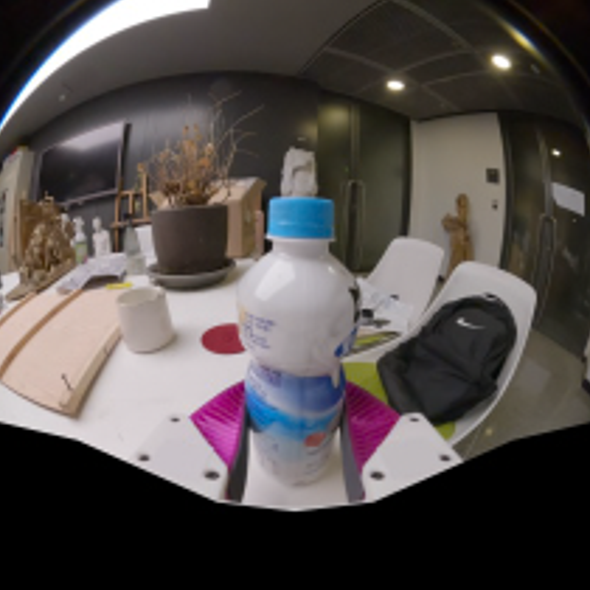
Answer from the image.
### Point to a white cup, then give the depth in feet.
x=147, y=318, 1.0 feet

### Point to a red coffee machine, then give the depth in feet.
no red coffee machine visible

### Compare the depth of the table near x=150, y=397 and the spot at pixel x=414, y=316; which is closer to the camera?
table near x=150, y=397

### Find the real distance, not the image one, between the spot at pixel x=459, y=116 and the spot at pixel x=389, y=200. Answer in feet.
6.4

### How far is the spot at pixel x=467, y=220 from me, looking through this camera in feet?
8.7

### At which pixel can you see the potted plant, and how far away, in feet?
x=189, y=206, 1.9 feet

